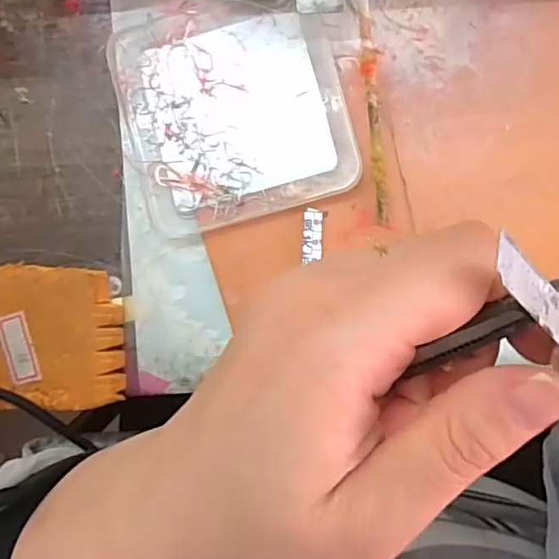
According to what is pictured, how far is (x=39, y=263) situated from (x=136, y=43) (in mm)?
123

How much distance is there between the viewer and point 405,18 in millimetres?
273

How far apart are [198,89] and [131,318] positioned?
0.120m

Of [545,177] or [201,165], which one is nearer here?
[545,177]

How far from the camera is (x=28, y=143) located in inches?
12.48

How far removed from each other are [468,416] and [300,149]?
18.8 centimetres

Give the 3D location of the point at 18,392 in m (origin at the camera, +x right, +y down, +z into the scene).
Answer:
(-0.126, 0.054, 0.311)

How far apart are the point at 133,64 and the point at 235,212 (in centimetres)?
9.2

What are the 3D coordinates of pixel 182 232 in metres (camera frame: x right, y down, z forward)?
(-0.047, -0.024, 0.299)

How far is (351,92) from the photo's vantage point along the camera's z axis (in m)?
0.281

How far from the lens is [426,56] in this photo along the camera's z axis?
0.896ft

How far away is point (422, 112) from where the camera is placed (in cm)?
27.6

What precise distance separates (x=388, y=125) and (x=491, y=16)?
73 millimetres

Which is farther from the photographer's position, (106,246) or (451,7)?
(106,246)

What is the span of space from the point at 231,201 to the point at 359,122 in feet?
0.244

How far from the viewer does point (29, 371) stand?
30.9cm

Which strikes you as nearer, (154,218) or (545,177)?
(545,177)

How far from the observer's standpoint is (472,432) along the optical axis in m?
0.124

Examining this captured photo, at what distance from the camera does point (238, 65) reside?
11.41 inches

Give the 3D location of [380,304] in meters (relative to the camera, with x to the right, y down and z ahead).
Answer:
(0.023, 0.005, 0.130)

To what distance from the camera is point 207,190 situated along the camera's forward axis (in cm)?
29.4
